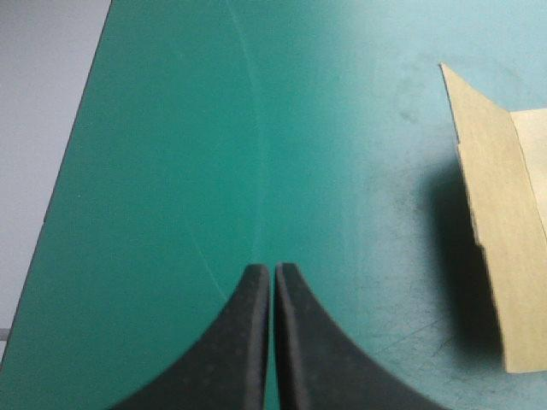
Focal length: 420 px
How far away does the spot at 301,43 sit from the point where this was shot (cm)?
41.2 cm
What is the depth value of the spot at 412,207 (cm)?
31.7 cm
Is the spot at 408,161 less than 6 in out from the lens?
No
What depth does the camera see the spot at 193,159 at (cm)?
38.0 cm
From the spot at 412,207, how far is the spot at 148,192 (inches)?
8.8 in
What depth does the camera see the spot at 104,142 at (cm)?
41.2 cm
